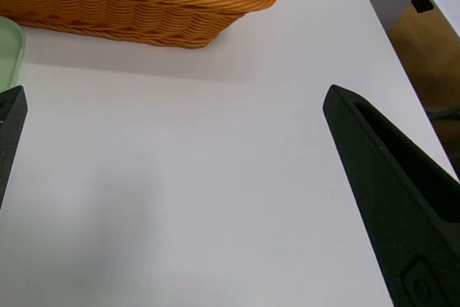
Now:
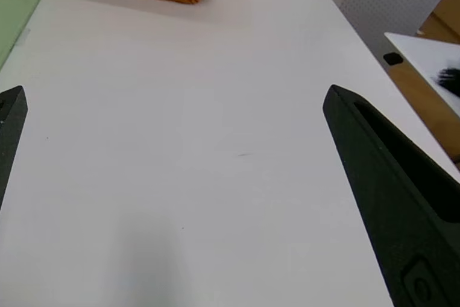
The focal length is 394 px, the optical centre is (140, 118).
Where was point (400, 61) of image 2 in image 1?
[429, 7]
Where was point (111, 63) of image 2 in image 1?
[110, 185]
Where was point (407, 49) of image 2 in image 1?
out of view
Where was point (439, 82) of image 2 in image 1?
out of view
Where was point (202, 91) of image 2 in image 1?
[219, 214]
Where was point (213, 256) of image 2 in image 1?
out of view
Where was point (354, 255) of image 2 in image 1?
out of view
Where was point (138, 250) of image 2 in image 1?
out of view
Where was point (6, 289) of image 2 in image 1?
out of view
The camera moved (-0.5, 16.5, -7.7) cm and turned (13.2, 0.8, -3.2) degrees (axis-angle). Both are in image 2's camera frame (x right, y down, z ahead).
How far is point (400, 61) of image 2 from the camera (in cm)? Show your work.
Same point in image 1: (429, 7)
Lens distortion: small
Without the rotation = (429, 7) rotated by (-13.2, -0.8, 3.2) degrees = (415, 116)
Shift in y = 116 − 61 = 55 px
Pixels from centre = 116 − 118 = -2 px
Depth = (focal length × move down − pixels from centre × move ahead) / shift = (394 × 16.5 − (-2) × (-7.7)) / 55 = (6501 − 15.4) / 55 = 6485.6 / 55 = 117.9 cm
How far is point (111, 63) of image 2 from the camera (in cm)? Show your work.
Same point in image 1: (110, 185)
Lens distortion: small
Without the rotation = (110, 185) rotated by (-13.2, -0.8, 3.2) degrees = (96, 282)
Shift in y = 282 − 63 = 219 px
Pixels from centre = 282 − 118 = 164 px
Depth = (focal length × move down − pixels from centre × move ahead) / shift = (394 × 16.5 − 164 × (-7.7)) / 219 = (6501 − (-1262.8)) / 219 = 7763.8 / 219 = 35.5 cm
